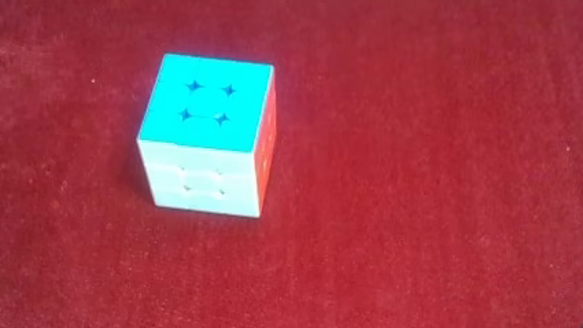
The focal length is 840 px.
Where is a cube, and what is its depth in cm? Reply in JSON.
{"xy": [207, 132], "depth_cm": 38.6}
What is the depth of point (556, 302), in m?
0.395
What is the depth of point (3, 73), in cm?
48.5
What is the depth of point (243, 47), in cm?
49.1
